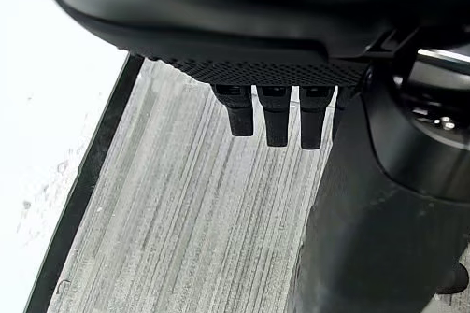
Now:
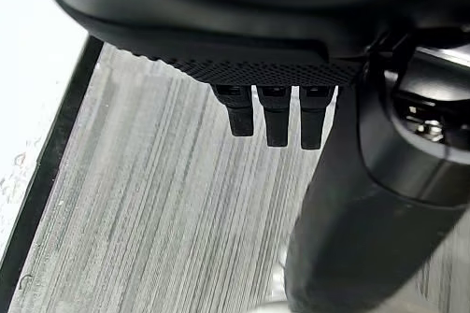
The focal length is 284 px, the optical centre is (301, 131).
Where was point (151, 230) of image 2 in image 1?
[184, 240]
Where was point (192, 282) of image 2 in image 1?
[223, 298]
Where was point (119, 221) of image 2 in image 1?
[153, 230]
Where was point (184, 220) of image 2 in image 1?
[216, 233]
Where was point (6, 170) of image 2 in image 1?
[48, 177]
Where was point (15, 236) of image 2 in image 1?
[55, 241]
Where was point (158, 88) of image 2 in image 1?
[196, 98]
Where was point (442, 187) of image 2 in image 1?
on the gripper
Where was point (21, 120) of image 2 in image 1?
[66, 127]
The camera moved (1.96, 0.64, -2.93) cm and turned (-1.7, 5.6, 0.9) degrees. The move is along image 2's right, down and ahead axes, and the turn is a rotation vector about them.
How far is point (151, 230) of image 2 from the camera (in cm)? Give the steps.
In image 1: (184, 240)
Lens distortion: small
Without the rotation = (184, 240) rotated by (1.7, -5.6, -0.9) degrees = (153, 237)
Parallax in y = 237 - 230 = 7 px, too small to triangulate
Depth: about 62.3 cm
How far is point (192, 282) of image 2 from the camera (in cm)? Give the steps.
In image 1: (223, 298)
Lens distortion: small
Without the rotation = (223, 298) rotated by (1.7, -5.6, -0.9) degrees = (197, 293)
Parallax in y = 293 - 282 = 11 px
Pixels from centre = 293 - 131 = 162 px
Depth = (focal length * move down - pixels from centre * move ahead) / parallax = (284 * 0.64 - 162 * (-2.93)) / 11 = (181.76 - (-474.66)) / 11 = 656.42 / 11 = 59.7 cm
